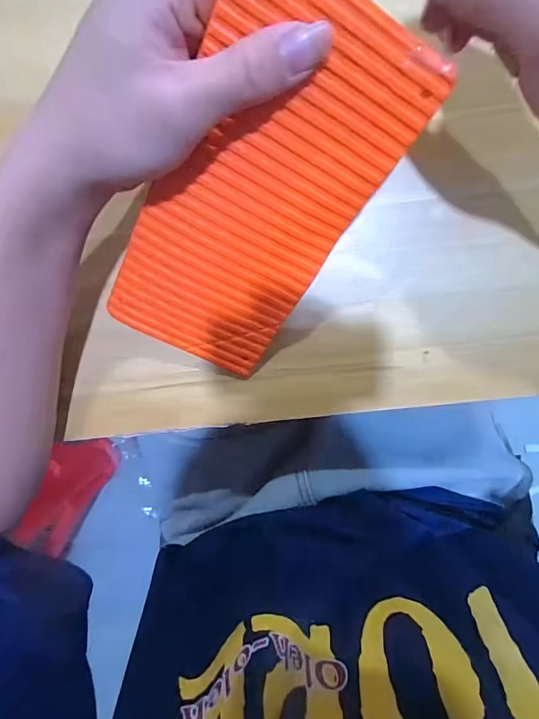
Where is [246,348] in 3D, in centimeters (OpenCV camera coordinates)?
(-1.4, -0.8, 25.2)

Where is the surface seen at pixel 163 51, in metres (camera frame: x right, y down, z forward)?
(-0.040, -0.116, 0.142)

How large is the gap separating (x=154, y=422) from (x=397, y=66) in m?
0.244

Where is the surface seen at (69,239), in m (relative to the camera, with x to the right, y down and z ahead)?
(-0.099, -0.061, 0.195)

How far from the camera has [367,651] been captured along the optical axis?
0.242 meters

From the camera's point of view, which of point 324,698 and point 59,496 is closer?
point 324,698

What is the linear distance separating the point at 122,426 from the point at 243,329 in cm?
11.1

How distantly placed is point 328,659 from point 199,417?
16.1cm

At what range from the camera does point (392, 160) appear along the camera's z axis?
179mm

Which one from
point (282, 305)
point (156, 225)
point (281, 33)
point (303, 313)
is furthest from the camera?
point (303, 313)

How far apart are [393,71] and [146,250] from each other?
5.77 inches

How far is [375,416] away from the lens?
38.8 centimetres

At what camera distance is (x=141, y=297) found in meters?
0.233

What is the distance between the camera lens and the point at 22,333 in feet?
0.722

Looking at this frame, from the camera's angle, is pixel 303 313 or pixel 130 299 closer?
pixel 130 299

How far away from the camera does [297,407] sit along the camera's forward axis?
0.899 ft

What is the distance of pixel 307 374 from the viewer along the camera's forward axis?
271 millimetres

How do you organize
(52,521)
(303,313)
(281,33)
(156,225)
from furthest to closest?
(52,521) > (303,313) > (156,225) > (281,33)

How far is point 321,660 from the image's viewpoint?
0.803ft

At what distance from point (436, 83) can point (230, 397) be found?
0.674 ft

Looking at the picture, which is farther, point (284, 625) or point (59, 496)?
point (59, 496)

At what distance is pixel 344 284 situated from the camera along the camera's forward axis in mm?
259

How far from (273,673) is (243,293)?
198 millimetres
